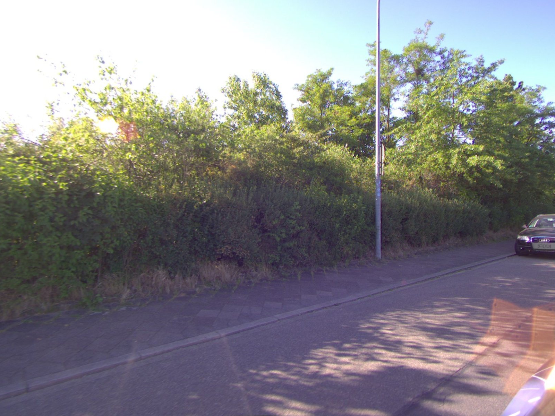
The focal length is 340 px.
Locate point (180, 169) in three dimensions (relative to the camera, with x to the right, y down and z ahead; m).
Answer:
(-2.17, -0.83, 7.68)

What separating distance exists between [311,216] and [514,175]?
43.3 feet

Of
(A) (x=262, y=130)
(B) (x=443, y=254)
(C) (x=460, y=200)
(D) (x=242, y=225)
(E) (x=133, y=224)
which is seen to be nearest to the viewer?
(E) (x=133, y=224)

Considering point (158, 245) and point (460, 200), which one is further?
point (460, 200)

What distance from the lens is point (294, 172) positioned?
9.85 m

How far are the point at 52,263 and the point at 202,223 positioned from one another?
8.25ft

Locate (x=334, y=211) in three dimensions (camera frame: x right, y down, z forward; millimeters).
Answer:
(1479, 88, 9010)

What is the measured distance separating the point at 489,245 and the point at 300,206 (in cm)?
1016

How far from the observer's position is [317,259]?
865cm

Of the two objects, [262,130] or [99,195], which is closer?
[99,195]

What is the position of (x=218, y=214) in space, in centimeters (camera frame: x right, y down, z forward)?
(-114, 13, 664)

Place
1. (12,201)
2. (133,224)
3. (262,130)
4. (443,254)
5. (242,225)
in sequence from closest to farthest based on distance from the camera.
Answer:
(12,201), (133,224), (242,225), (262,130), (443,254)

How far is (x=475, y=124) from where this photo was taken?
60.2ft

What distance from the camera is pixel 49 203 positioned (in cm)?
477

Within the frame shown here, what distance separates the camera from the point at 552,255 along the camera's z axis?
38.7 feet

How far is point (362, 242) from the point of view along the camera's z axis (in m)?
9.64

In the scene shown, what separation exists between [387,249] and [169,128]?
7.30 meters

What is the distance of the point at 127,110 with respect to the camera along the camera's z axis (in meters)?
4.95

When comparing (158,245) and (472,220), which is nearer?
(158,245)

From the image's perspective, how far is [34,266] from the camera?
4.89m

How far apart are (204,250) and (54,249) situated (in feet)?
8.24

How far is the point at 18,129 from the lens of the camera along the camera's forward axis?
6.35 m

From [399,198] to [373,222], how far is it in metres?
2.22
